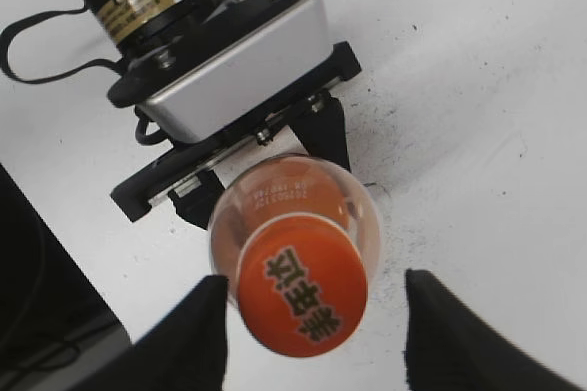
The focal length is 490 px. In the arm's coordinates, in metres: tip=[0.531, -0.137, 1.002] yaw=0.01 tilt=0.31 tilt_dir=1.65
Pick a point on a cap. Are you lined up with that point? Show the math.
Cap: pixel (301, 292)
Where the gripper would land: (318, 313)
Error right in the picture ≈ -0.003 m
Error up in the picture ≈ 0.010 m
Picture right, in the arm's axes = (cos(yaw), sin(yaw)) = (cos(0.01), sin(0.01)) = (1.000, 0.010)
Picture up, in the arm's axes = (-sin(yaw), cos(yaw)) = (-0.010, 1.000)
Move = error right × picture right + error up × picture up = -0.003 × (1.000, 0.010) + 0.010 × (-0.010, 1.000) = (-0.003, 0.010) m
New position = tip + move = (0.531, -0.137) + (-0.003, 0.010) = (0.528, -0.127) m
Distance to move = √((-0.003)² + 0.010²) = 0.010 m
Lined up (within 0.02 m)? 0.010 < 0.02, so yes
